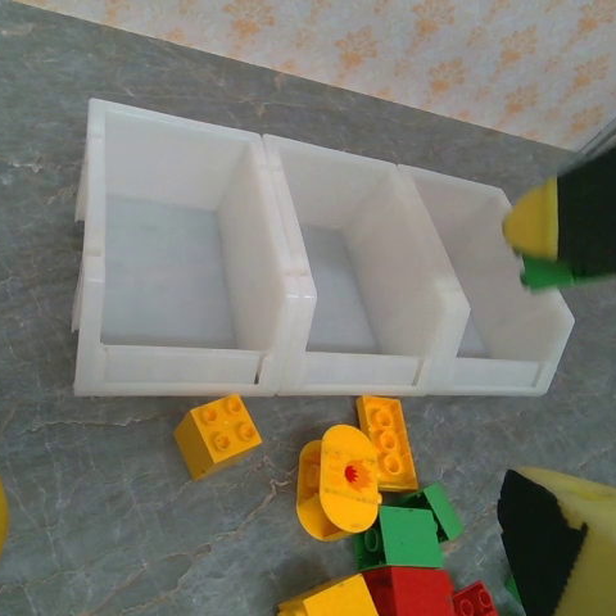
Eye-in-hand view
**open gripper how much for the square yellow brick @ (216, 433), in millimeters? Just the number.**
45

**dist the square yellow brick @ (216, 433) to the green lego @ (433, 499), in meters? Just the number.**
0.15

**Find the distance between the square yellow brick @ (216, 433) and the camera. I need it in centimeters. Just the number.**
27

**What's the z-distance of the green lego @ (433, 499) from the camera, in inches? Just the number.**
12

